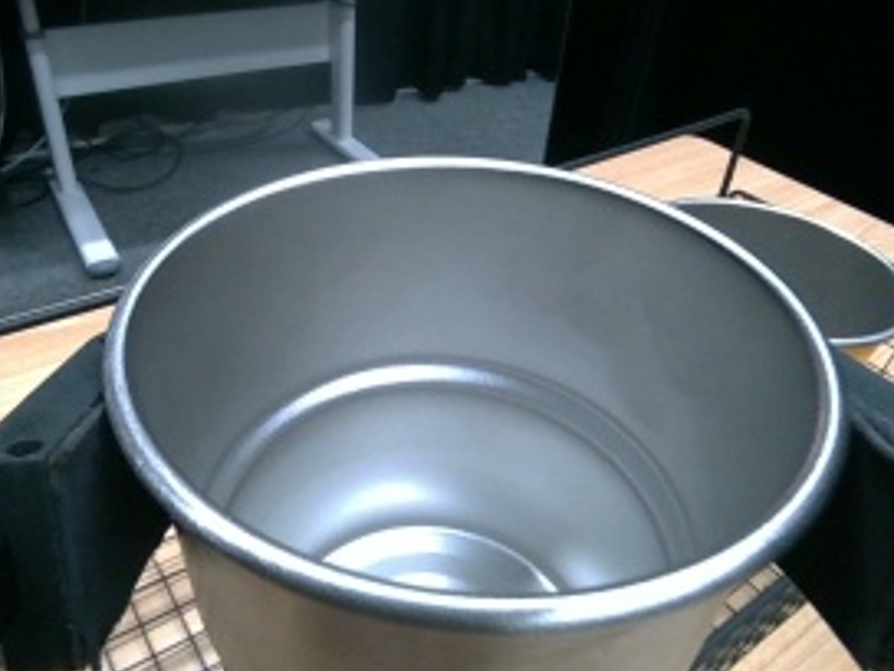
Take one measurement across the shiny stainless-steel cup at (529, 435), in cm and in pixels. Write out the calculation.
Actual size: about 6.4 cm
Endpoints: (119, 435), (839, 435)
Size in pixels = 839 - 119 = 720 px
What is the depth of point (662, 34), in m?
1.31
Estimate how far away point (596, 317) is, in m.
0.10
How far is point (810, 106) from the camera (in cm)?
112.5
